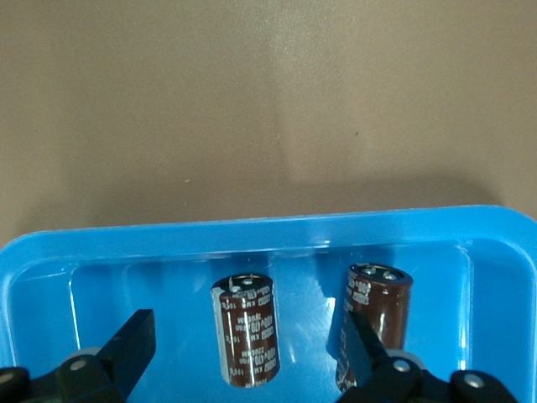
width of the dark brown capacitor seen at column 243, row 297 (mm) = 27
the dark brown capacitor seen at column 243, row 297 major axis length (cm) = 5.2
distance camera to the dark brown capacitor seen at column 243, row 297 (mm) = 145
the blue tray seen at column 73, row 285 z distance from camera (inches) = 6.9
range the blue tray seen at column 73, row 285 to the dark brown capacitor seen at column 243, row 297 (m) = 0.101
